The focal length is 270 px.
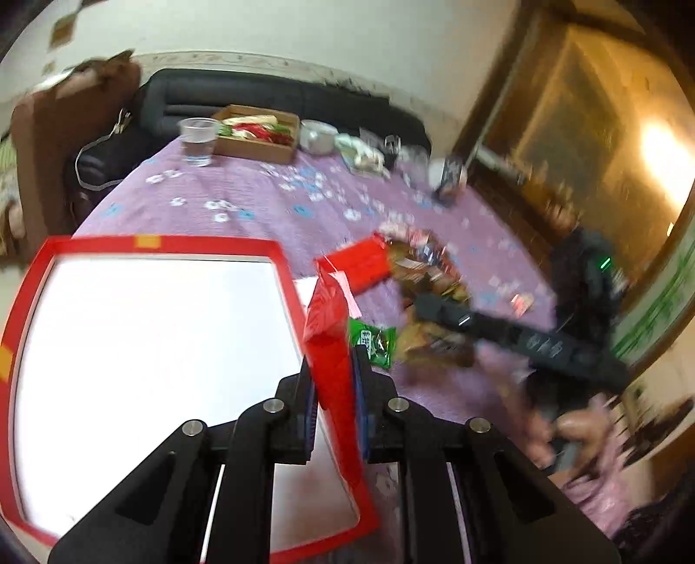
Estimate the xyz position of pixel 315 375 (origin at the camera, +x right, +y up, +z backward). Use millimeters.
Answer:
(-7, -34, -98)

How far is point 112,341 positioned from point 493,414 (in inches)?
14.15

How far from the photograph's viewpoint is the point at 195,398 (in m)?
0.155

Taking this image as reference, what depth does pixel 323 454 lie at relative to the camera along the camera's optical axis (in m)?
0.157

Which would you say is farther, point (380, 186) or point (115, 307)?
point (380, 186)

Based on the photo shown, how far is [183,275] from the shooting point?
0.722ft

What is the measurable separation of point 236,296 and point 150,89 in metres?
1.618

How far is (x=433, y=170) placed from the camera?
627 mm

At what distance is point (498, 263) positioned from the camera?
18.82 inches

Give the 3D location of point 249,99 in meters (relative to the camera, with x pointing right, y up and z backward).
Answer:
(-0.463, 1.010, -1.156)

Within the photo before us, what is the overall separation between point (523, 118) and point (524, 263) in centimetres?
145.0

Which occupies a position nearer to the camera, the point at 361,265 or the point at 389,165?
the point at 361,265

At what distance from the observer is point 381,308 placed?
28.6cm

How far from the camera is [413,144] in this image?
151.9 centimetres

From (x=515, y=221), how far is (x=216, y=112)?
1.654m

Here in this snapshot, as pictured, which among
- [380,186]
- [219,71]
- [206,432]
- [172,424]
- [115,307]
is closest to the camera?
[206,432]

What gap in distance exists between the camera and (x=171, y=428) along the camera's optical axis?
0.435 ft
